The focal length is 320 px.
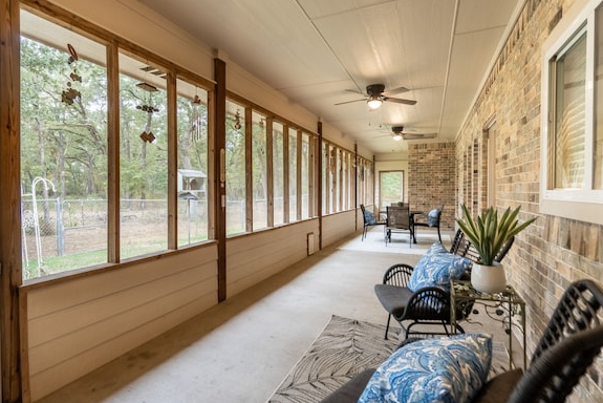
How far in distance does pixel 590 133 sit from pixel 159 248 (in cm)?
318

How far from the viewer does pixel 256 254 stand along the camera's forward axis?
4408mm

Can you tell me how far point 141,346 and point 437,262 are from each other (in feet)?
8.25

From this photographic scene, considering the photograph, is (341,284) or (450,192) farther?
(450,192)

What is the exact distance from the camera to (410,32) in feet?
10.1

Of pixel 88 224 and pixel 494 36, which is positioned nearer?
pixel 88 224

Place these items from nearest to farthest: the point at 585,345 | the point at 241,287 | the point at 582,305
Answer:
the point at 585,345 < the point at 582,305 < the point at 241,287

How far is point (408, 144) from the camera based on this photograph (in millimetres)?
10612

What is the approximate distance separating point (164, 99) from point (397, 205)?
8.64m

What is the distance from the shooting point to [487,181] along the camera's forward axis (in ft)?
15.8

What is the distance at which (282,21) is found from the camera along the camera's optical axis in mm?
2870

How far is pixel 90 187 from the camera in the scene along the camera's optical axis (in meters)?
2.43

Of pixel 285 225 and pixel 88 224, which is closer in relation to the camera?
pixel 88 224

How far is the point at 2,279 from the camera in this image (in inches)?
72.7

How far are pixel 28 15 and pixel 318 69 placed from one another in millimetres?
2850

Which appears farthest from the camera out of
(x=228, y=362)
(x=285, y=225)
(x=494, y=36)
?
(x=285, y=225)

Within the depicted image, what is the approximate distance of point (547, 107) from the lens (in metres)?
2.08

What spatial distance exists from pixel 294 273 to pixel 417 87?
3.35 meters

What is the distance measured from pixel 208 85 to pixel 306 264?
328 centimetres

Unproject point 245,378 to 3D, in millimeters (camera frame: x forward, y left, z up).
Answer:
(2243, 383, -1216)

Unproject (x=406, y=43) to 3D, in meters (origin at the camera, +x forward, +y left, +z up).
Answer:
(3.32, -1.09, 1.64)

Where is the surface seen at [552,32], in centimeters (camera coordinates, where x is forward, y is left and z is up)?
(195, -152, 103)

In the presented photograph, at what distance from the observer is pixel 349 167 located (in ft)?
30.9
